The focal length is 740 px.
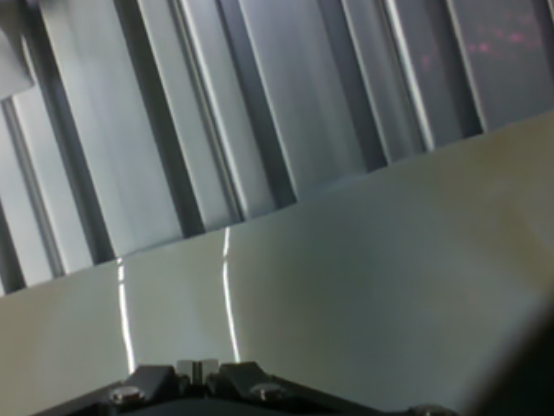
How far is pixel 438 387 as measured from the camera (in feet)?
1.033

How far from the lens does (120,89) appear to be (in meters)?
0.298

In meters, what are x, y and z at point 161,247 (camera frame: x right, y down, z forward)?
(-0.047, 0.016, 0.304)

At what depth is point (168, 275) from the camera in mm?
306

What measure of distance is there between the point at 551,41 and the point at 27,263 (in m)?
0.231

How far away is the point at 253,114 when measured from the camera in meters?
0.303

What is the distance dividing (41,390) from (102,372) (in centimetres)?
2.7

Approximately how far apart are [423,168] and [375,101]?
0.033m

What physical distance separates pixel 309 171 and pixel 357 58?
0.050 m

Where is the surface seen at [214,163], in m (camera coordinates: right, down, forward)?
(-0.026, -0.018, 0.304)

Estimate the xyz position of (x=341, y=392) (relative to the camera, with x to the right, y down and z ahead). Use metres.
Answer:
(0.026, 0.075, 0.314)

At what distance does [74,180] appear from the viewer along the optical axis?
0.304 meters

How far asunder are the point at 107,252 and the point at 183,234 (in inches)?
1.30

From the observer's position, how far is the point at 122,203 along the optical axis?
0.996 ft

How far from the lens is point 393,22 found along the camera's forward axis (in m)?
0.301

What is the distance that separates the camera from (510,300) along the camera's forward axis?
0.312 m

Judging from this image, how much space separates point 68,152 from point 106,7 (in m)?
0.062

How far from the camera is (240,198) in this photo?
1.002 ft
